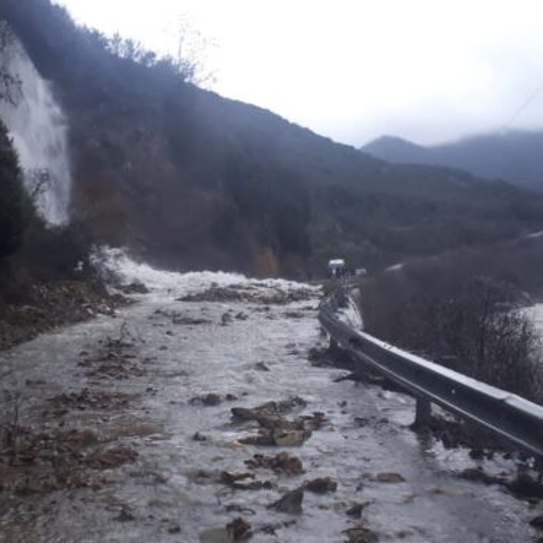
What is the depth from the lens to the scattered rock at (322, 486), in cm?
710.9
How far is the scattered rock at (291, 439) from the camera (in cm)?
872.7
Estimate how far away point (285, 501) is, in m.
6.594
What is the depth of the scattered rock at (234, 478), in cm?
738.7
